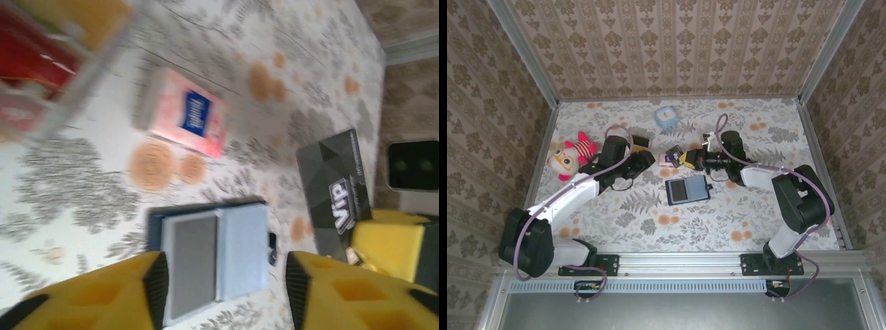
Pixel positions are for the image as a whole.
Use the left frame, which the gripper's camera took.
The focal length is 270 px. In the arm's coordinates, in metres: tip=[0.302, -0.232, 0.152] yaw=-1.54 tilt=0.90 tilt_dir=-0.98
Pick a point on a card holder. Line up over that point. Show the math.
Card holder: pixel (213, 261)
Where the gripper would land: (86, 213)
Error right in the picture ≈ 0.113 m
Error up in the picture ≈ -0.064 m
Picture right, in the arm's axes = (cos(yaw), sin(yaw)) = (cos(-1.54), sin(-1.54)) = (0.031, -1.000)
Picture up, in the arm's axes = (-sin(yaw), cos(yaw)) = (1.000, 0.031)
Move = error right * picture right + error up * picture up = 0.113 * (0.031, -1.000) + (-0.064) * (1.000, 0.031) = (-0.060, -0.115) m
Goal = tip + move = (0.302, -0.232) + (-0.060, -0.115) = (0.242, -0.347) m
Distance to move = sqrt((-0.060)^2 + (-0.115)^2) = 0.130 m
Lined up before moving (within 0.02 m)? 0.130 >= 0.02, so no
